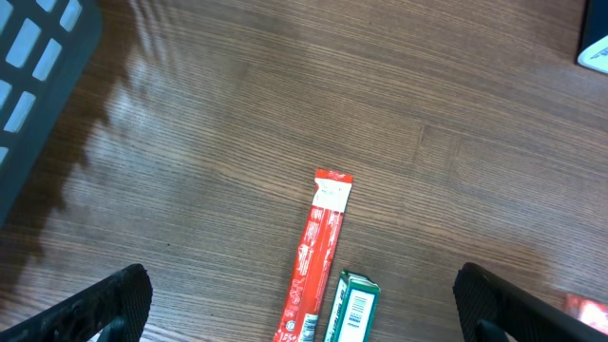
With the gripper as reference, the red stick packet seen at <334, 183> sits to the right.
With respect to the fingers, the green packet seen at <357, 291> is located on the right.
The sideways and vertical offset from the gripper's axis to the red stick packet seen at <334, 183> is 0.03 m right and 0.05 m down.
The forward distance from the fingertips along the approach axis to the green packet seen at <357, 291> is 0.09 m.
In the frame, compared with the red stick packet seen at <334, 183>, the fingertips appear lower.
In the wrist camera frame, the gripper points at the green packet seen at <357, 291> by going down.
